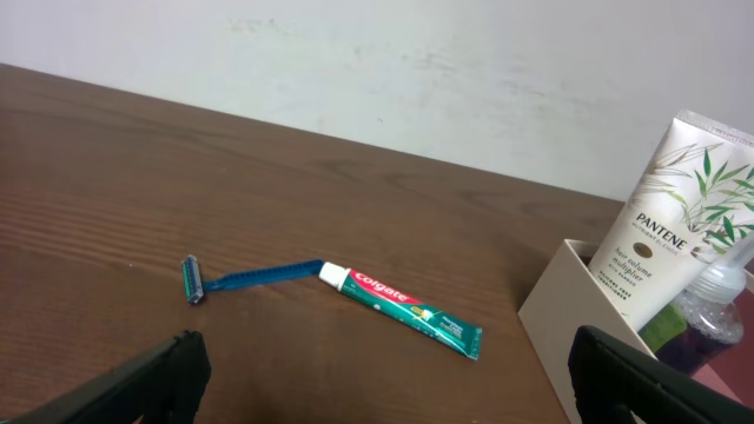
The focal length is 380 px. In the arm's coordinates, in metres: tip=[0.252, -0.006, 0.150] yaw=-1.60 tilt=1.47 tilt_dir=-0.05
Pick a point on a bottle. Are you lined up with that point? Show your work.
Bottle: pixel (695, 329)
Where the gripper would land if lowered vertically: below the picture
Offset right in the picture ≈ 0.236 m
Offset up in the picture ≈ 0.112 m
Picture right, in the arm's axes = (cos(yaw), sin(yaw)) = (cos(-1.60), sin(-1.60)) = (-0.029, -1.000)
Picture up, in the arm's axes = (-sin(yaw), cos(yaw)) = (1.000, -0.029)
Move = offset right * picture right + offset up * picture up = 0.236 * (-0.029, -1.000) + 0.112 * (1.000, -0.029) = (0.105, -0.239) m
Goal = tip + move = (0.252, -0.006) + (0.105, -0.239) = (0.357, -0.245) m
Length of the move = sqrt(0.105^2 + (-0.239)^2) = 0.261 m
Lined up (within 0.02 m)? 0.261 >= 0.02, so no
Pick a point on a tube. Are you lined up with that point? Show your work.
Tube: pixel (687, 213)
Where the gripper would land if lowered vertically: below the picture
Offset right in the picture ≈ 0.194 m
Offset up in the picture ≈ 0.136 m
Picture right, in the arm's axes = (cos(yaw), sin(yaw)) = (cos(-1.60), sin(-1.60)) = (-0.029, -1.000)
Picture up, in the arm's axes = (-sin(yaw), cos(yaw)) = (1.000, -0.029)
Move = offset right * picture right + offset up * picture up = 0.194 * (-0.029, -1.000) + 0.136 * (1.000, -0.029) = (0.130, -0.198) m
Goal = tip + move = (0.252, -0.006) + (0.130, -0.198) = (0.382, -0.204) m
Length of the move = sqrt(0.130^2 + (-0.198)^2) = 0.237 m
Lined up (within 0.02 m)? 0.237 >= 0.02, so no
